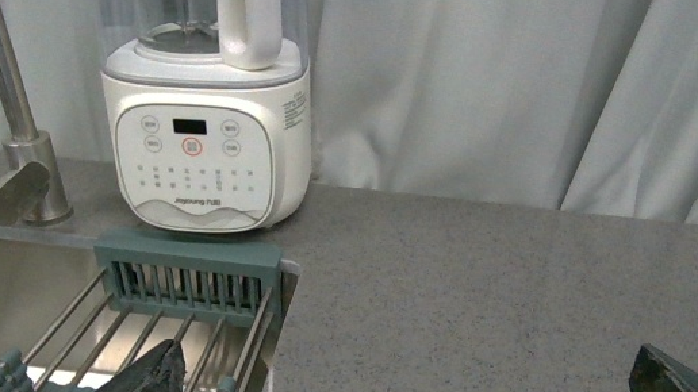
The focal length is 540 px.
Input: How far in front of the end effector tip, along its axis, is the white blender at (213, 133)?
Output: 400 mm
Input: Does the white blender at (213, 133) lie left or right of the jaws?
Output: left
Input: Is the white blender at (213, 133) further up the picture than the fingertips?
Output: yes
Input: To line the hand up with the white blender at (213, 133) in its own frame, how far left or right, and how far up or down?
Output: 136 mm to the left, then 77 mm down
